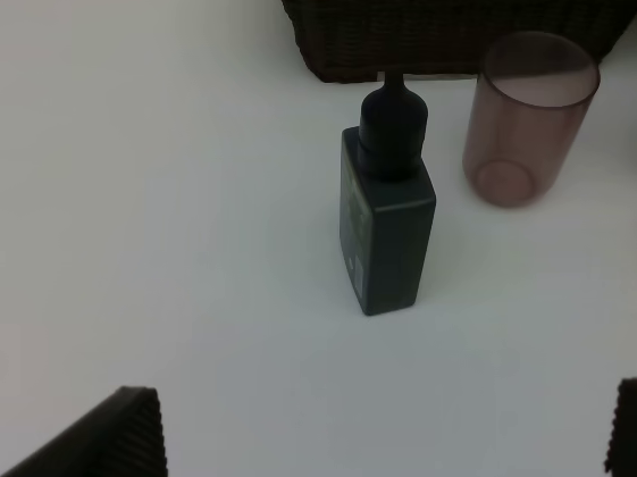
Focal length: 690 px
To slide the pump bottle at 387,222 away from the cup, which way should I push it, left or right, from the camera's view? Left.
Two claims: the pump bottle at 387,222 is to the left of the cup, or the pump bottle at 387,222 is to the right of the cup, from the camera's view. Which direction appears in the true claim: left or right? Left.
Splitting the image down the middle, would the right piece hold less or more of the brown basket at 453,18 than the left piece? More.
